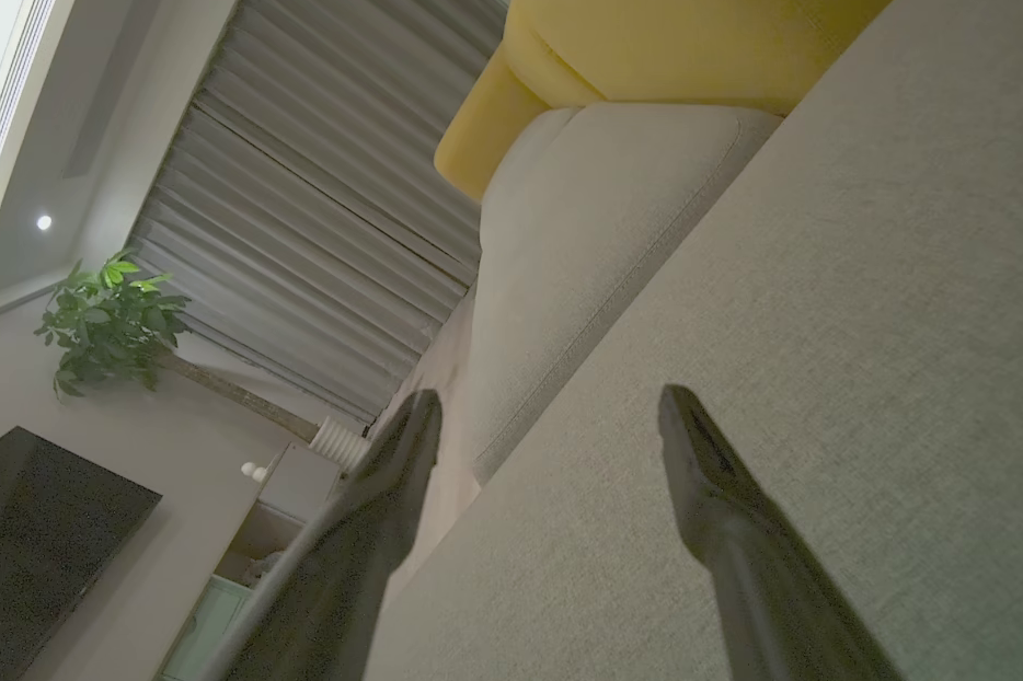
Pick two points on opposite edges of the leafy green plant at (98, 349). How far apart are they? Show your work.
Real size ≈ 80.1 cm
Endpoints: (73, 396), (143, 269)
Size in pixels = √((143 - 73)² + (396 - 269)²) = 145 px
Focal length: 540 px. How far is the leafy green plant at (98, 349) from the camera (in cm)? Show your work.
Distance from the camera = focal length × real size / size in pixels = 540 × 80.1 / 145 = 298.3 cm
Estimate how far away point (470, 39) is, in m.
3.203
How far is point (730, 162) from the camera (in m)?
0.547
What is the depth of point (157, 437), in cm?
293.8
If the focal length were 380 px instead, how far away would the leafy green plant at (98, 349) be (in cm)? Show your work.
Distance from the camera = focal length × real size / size in pixels = 380 × 80.1 / 145 = 209.9 cm
